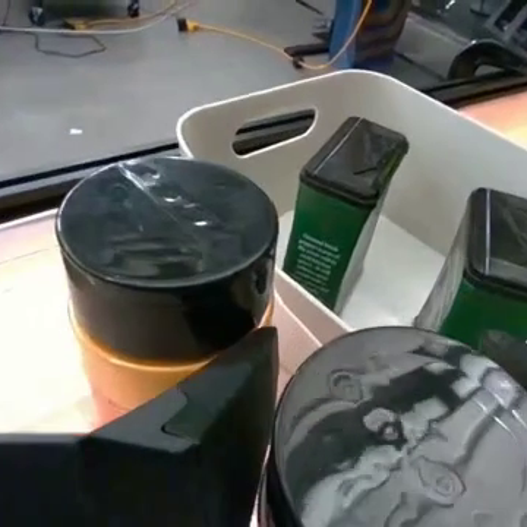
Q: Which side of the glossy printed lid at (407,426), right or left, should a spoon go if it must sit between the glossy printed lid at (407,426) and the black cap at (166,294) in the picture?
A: Left
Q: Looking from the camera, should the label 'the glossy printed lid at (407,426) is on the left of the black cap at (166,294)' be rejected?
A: Yes
